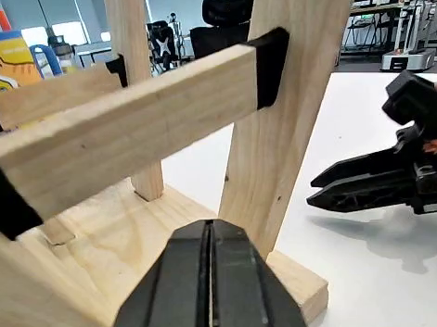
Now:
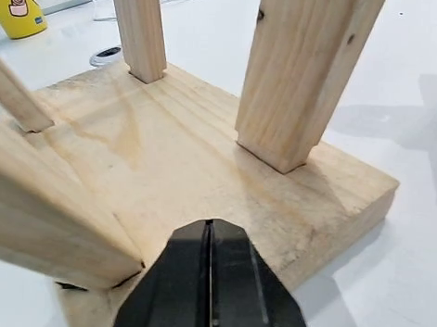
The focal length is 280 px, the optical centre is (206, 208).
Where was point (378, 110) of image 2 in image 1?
[324, 216]
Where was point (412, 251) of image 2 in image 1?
out of view
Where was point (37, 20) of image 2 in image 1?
hidden
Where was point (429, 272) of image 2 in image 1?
out of view
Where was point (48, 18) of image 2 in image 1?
hidden
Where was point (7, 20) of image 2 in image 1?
hidden
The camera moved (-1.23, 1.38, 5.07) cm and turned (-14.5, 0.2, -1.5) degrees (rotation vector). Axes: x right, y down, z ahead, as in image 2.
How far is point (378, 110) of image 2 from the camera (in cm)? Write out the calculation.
Same point in image 1: (324, 216)
Lens distortion: small
Corrected for the turn = (324, 216) rotated by (14.5, -0.2, 1.5) degrees = (326, 147)
Shift in x = 326 - 378 = -52 px
Pixels from centre = 326 - 206 = 120 px
Depth = (focal length * move right - pixels from centre * move ahead) / shift = (280 * (-1.23) - 120 * 5.07) / (-52) = (-344.4 - 608.4) / (-52) = -952.8 / (-52) = 18.3 cm
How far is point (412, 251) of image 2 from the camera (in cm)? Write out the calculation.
Same point in image 1: out of view, so can't triangulate
Depth ≈ 12.0 cm
